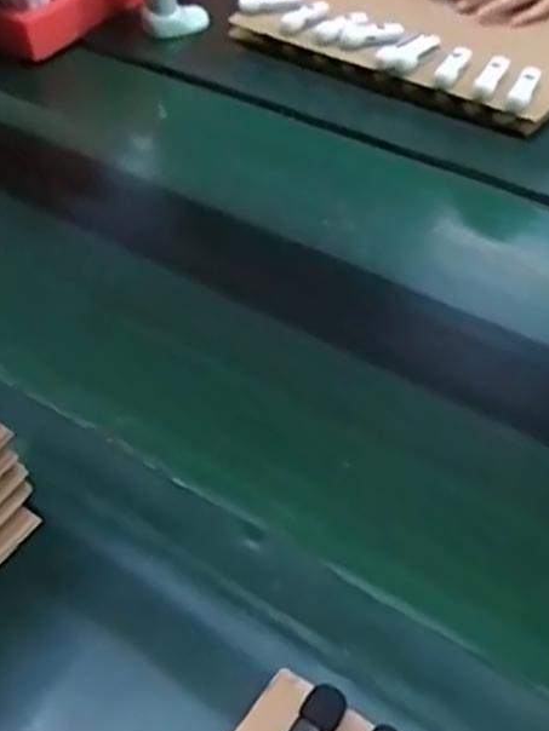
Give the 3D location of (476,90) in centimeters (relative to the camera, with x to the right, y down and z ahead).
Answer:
(18.1, -24.6, 80.7)

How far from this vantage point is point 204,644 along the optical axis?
0.470 m

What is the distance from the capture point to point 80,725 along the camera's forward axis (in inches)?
17.71

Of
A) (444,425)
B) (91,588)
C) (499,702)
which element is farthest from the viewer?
(444,425)

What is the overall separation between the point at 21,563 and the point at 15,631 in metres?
0.044

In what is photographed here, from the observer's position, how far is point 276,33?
2.969ft

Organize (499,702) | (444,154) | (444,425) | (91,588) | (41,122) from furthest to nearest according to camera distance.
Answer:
(41,122), (444,154), (444,425), (91,588), (499,702)

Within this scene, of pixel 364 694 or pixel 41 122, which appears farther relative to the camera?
pixel 41 122

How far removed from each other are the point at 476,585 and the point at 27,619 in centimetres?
27.2

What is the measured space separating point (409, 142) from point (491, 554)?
1.388ft

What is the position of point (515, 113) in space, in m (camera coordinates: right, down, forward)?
(0.213, -0.224, 0.801)

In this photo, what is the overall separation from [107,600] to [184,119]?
607 mm

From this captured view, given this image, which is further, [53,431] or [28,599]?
[53,431]

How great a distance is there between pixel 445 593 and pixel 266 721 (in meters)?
0.169

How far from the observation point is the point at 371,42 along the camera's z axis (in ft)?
2.826

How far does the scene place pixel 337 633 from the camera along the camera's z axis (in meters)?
0.475

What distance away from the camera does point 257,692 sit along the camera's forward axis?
45.6cm

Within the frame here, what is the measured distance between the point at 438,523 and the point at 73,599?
0.229 m

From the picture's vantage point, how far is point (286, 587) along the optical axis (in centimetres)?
49.8

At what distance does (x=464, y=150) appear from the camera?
81.9 cm

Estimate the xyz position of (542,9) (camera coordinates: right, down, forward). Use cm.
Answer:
(27.0, -35.9, 91.1)

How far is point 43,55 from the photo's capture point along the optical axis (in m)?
0.930
